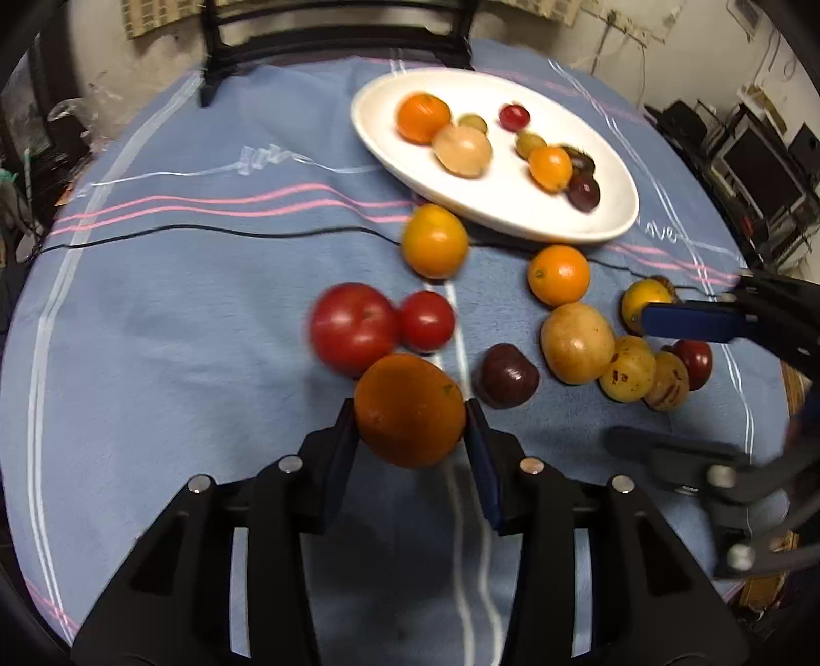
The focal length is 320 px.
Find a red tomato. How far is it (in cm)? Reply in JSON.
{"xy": [354, 325], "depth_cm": 12.4}
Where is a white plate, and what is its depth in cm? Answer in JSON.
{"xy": [502, 200], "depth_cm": 20.8}
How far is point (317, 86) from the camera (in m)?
0.26
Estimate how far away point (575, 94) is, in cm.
34.7
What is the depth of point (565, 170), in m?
0.20
